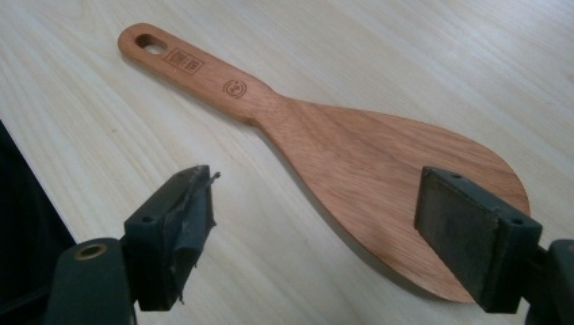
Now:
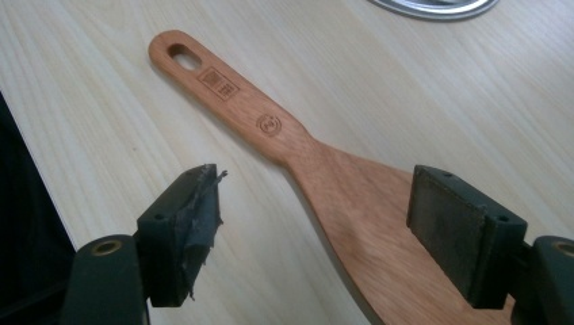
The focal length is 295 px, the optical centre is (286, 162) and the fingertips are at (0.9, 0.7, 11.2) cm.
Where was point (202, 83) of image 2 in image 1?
[169, 63]
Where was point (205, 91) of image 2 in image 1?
[172, 69]
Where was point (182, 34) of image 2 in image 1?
[146, 25]
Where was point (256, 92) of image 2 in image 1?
[219, 62]
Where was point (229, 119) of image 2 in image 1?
[197, 90]
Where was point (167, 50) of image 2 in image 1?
[134, 41]
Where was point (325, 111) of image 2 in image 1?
[288, 71]
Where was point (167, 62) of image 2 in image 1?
[135, 51]
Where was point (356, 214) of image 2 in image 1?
[329, 156]
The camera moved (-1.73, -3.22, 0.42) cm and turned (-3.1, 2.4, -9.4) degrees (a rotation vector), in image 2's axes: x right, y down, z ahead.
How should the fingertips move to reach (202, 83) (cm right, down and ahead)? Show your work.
In image 1: (169, 63)
Lens distortion: small
Without the rotation = (169, 63) rotated by (3.1, -2.4, 9.4) degrees = (172, 23)
Shift in y = 23 - 83 = -60 px
Pixels from centre = 23 - 162 = -139 px
Depth = (focal length · move down - pixels from centre · move ahead) / shift = (295 · (-3.22) - (-139) · 0.42) / (-60) = (-949.9 - (-58.38)) / (-60) = -891.52 / (-60) = 14.9 cm
Right of the camera = (x - centre x) · depth / focal length = (202 - 286) · 14.9 / 295 = -4.2 cm
Down from the camera = (y - centre y) · depth / focal length = (83 - 162) · 14.9 / 295 = -4.0 cm
From the fingertips = (right, down, depth) - fingertips = (-4.2, -4.0, 14.9) - (0.9, 0.7, 11.2) = (-5.1, -4.7, 3.7) cm
Between the fingers? no
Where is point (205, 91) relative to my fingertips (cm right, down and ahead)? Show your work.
In image 1: (172, 69)
Lens distortion: small
Without the rotation = (172, 69) rotated by (3.1, -2.4, 9.4) degrees = (174, 30)
Shift in y = 30 - 91 = -61 px
Pixels from centre = 30 - 162 = -132 px
Depth = (focal length · move down - pixels from centre · move ahead) / shift = (295 · (-3.22) - (-132) · 0.42) / (-61) = (-949.9 - (-55.44)) / (-61) = -894.46 / (-61) = 14.7 cm
Right of the camera = (x - centre x) · depth / focal length = (205 - 286) · 14.7 / 295 = -4.0 cm
Down from the camera = (y - centre y) · depth / focal length = (91 - 162) · 14.7 / 295 = -3.5 cm
From the fingertips = (right, down, depth) - fingertips = (-4.0, -3.5, 14.7) - (0.9, 0.7, 11.2) = (-4.9, -4.2, 3.5) cm
Between the fingers? no
